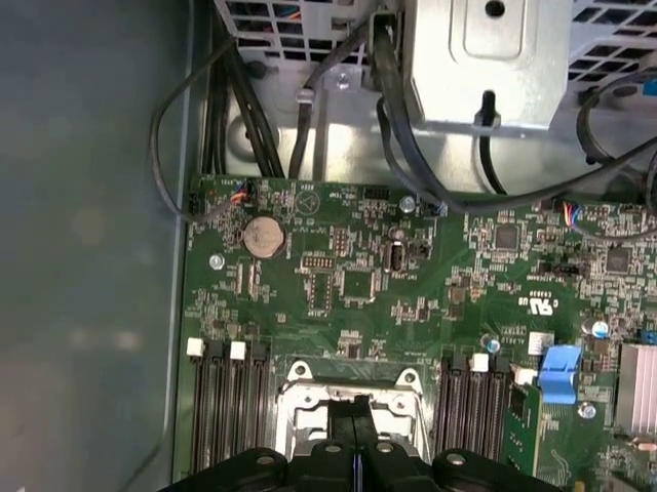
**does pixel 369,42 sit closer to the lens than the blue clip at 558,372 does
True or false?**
true

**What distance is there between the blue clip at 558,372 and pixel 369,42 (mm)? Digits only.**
180

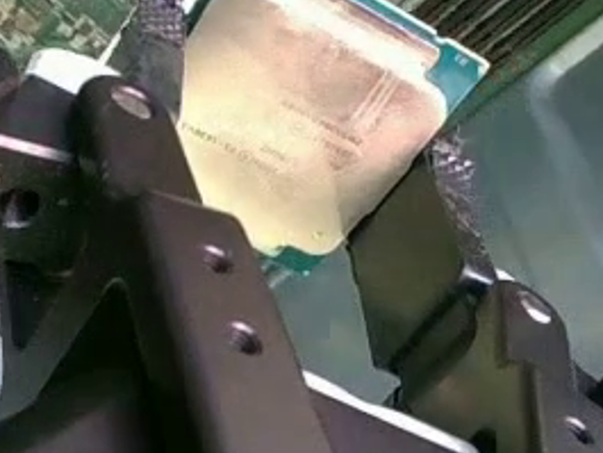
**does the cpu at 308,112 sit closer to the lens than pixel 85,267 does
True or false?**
false

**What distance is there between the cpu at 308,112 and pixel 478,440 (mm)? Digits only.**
61

